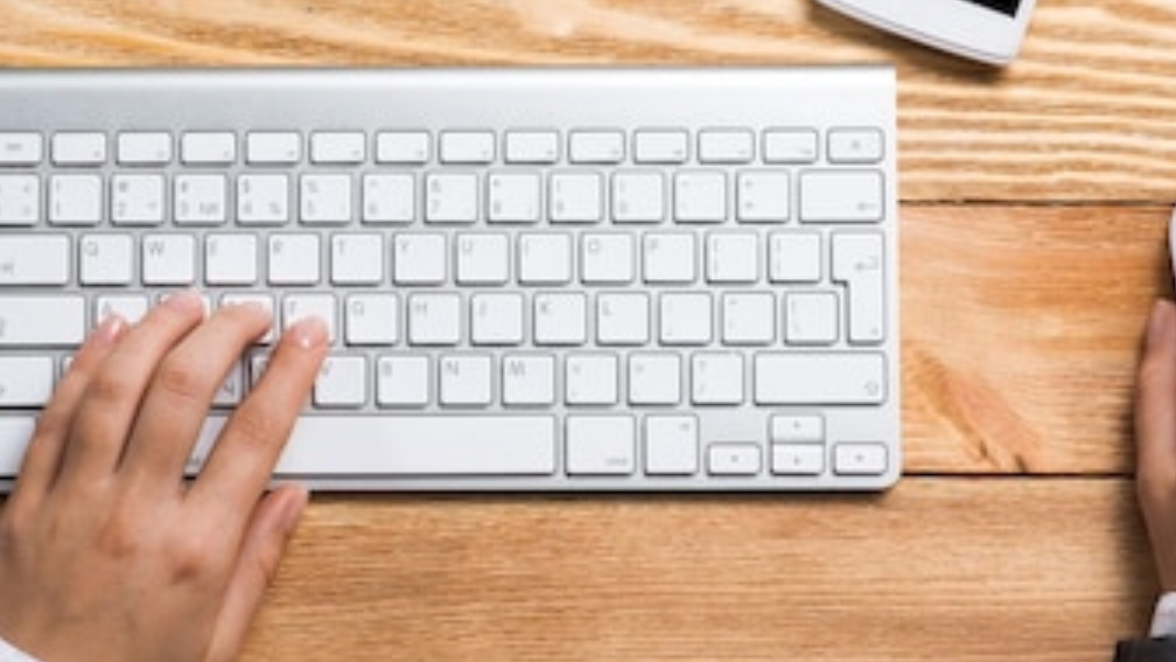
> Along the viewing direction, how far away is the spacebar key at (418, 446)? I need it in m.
1.012
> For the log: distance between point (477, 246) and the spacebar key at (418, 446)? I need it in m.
0.064
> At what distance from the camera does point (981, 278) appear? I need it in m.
1.033
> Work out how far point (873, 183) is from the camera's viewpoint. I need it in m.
1.018
